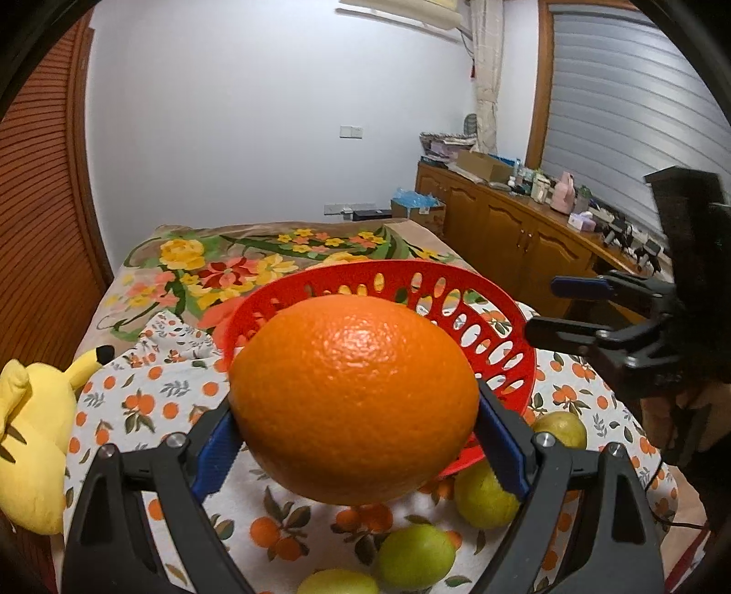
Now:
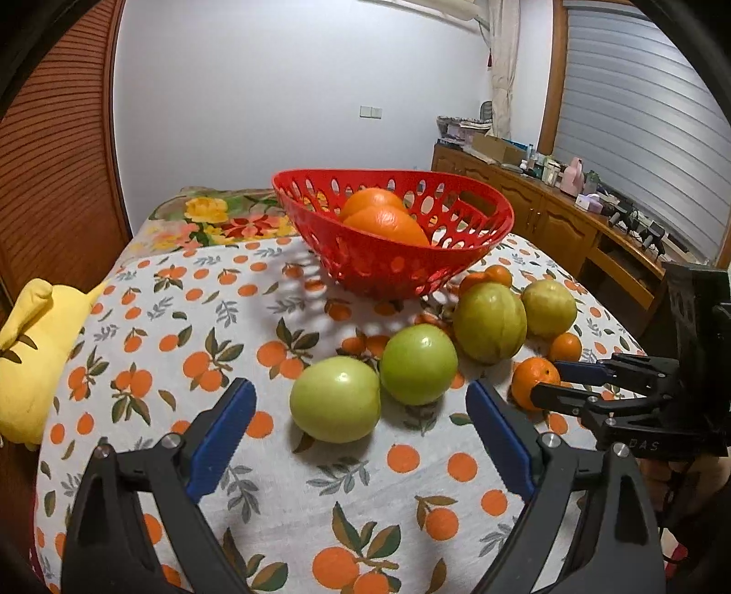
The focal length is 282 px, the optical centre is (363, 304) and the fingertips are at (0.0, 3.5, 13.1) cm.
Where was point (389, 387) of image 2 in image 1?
[389, 582]
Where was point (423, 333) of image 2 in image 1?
[424, 540]
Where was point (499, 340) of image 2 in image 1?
[500, 523]
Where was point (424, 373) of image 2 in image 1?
[423, 575]
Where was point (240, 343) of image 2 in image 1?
[229, 519]
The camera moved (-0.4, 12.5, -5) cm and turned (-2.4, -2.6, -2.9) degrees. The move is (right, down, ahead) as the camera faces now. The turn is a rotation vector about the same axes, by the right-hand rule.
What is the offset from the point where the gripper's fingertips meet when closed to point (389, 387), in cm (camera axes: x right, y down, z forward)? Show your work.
Match in image 1: (389, 582)
Lens distortion: too large to triangulate
Depth ≈ 17.0 cm
Right of the camera ≈ 1.7 cm
Down from the camera ≈ 5.2 cm
Offset = (right, down, depth) − fingertips = (1.7, 5.2, 17.0) − (0.0, 3.5, 13.1) = (1.7, 1.7, 3.9) cm
Is that point where the fingertips would close? no
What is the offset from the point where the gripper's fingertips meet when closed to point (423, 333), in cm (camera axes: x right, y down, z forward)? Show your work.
Match in image 1: (424, 540)
Lens distortion: too large to triangulate
Depth ≈ 17.5 cm
Right of the camera = (x − centre x) × depth ÷ focal length = (423 − 363) × 17.5 ÷ 282 = 3.7 cm
Down from the camera = (y − centre y) × depth ÷ focal length = (333 − 304) × 17.5 ÷ 282 = 1.8 cm
Offset = (right, down, depth) − fingertips = (3.7, 1.8, 17.5) − (0.0, 3.5, 13.1) = (3.7, -1.7, 4.4) cm
Is that point where the fingertips would close? no
